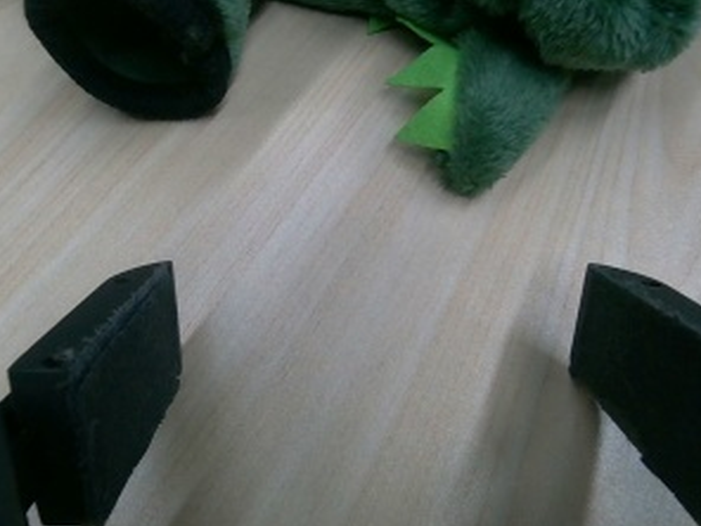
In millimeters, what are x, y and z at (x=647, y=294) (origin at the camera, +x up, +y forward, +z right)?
(-5, 77, 44)

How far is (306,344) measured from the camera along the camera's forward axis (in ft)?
0.348

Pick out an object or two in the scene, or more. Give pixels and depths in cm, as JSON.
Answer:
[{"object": "garment", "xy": [543, 24], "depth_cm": 11.6}]

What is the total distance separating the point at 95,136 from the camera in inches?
5.09

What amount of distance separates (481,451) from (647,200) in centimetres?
7.4

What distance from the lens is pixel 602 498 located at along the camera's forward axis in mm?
95

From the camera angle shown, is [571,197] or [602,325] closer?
[602,325]

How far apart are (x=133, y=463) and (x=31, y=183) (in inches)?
3.32

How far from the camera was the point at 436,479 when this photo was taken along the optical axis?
9.5 cm

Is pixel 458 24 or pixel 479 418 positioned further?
pixel 458 24

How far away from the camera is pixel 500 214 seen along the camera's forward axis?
12.3 centimetres

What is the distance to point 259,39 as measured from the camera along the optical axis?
0.148 meters

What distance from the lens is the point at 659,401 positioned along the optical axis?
0.074m

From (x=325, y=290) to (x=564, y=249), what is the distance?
5.5 centimetres

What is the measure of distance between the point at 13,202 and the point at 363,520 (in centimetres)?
10.6

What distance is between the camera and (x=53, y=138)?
0.128 meters

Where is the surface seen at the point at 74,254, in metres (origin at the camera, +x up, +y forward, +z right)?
(0.002, 0.114, -0.062)
